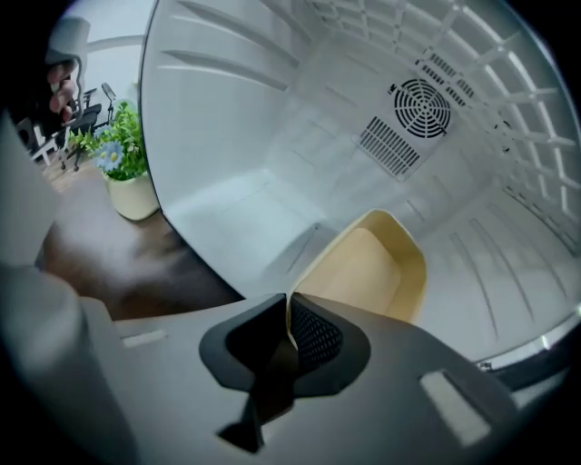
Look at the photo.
The 3D distance between pixel 270,163 and pixel 293,175 comes to 58 mm.
The camera depth at pixel 268,249 is 194 mm.
The camera is separated from pixel 293,175 by 262 mm.
The camera depth at pixel 270,163 is 266 mm.
The depth of pixel 395,210 is 198 mm.
Pixel 315,171 is farther from the camera than pixel 280,269 by 53 mm.
The camera is separated from pixel 304,159 by 233 mm.
